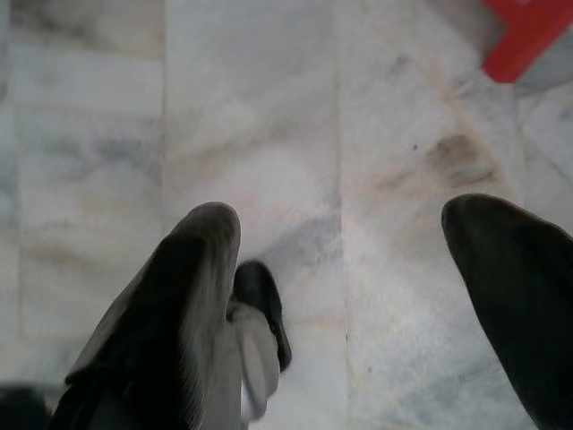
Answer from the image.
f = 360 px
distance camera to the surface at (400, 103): 26 inches
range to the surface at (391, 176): 26 inches
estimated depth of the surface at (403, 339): 25 inches
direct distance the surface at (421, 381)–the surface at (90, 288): 24 inches
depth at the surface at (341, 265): 25 inches
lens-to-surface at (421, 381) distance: 25 inches
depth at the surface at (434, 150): 26 inches
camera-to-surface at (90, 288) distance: 26 inches
